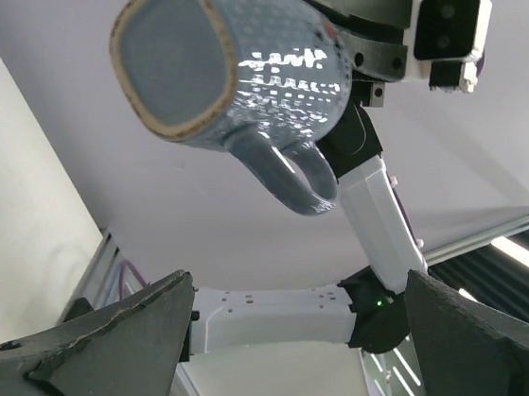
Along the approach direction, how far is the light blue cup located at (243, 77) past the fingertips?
~2 centimetres
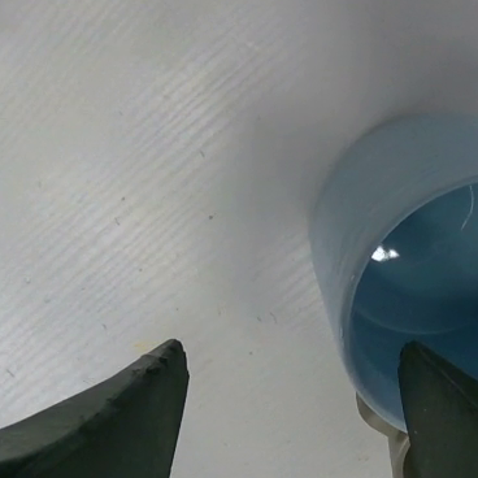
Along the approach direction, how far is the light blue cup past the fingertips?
~7 centimetres
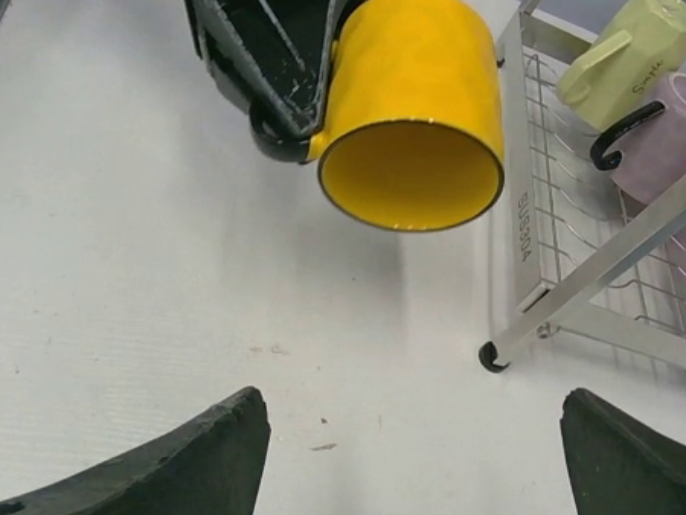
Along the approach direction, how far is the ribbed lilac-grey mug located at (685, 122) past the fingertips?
~36 centimetres
